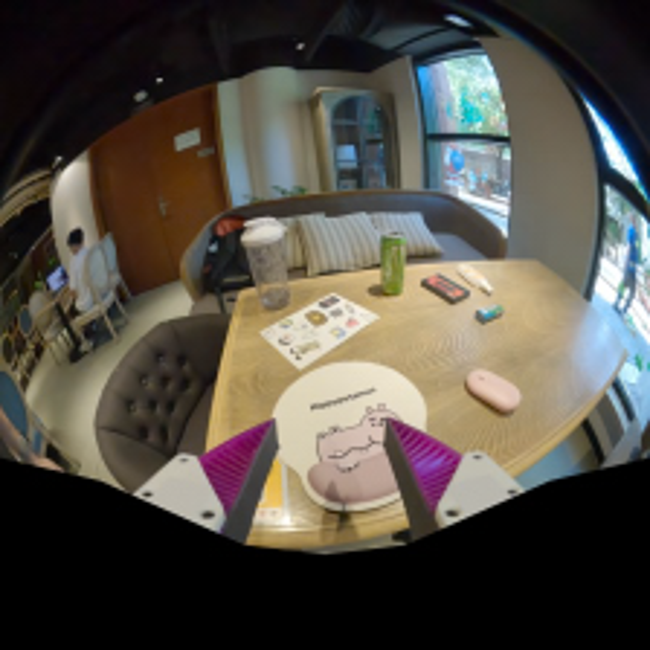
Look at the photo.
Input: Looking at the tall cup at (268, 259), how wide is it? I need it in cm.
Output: around 7.7 centimeters
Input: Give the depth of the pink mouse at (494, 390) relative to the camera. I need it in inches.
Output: around 12.8 inches
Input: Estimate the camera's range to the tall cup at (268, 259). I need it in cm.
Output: around 52.4 centimeters
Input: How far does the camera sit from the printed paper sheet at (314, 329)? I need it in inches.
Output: around 20.9 inches
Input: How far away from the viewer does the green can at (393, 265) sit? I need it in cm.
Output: around 56.1 centimeters
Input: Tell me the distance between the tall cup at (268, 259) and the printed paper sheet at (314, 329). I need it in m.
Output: around 0.180 meters
